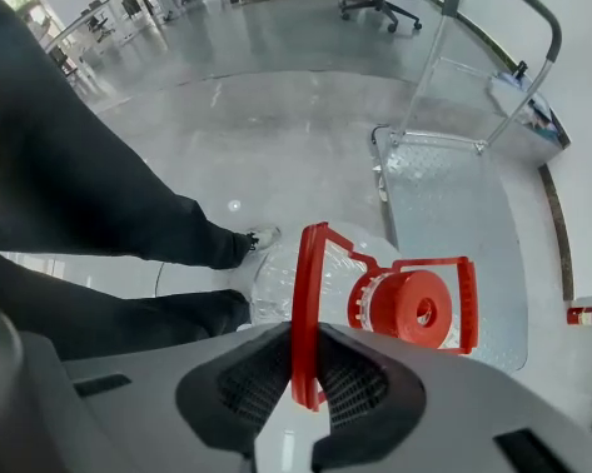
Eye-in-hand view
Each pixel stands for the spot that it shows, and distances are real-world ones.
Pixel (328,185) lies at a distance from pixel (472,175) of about 65cm.
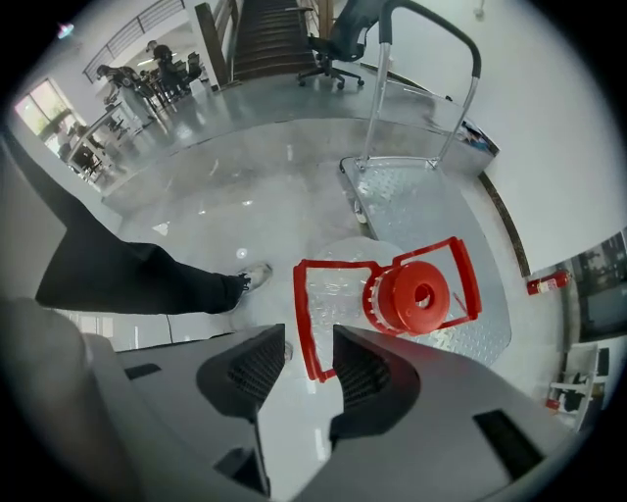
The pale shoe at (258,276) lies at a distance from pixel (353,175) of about 59cm.
